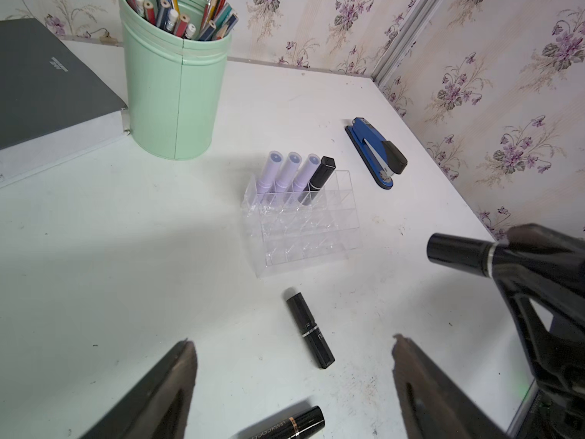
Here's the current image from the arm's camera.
1. find the forward offset of the organizer at <299, 226> from the fingertips along the gripper's axis
25.4 centimeters
2. Is the target, the dark grey book, left or right of where the fingers are?
Left
3. Is the organizer at <299, 226> within 4.5 centimeters of the gripper's line of approach?
No
4. How far ahead of the fingertips is the dark grey book, measured along the gripper's pointing direction?
22.8 centimeters
5. Point the gripper at the dark grey book: going by the camera picture, up or down?
Up
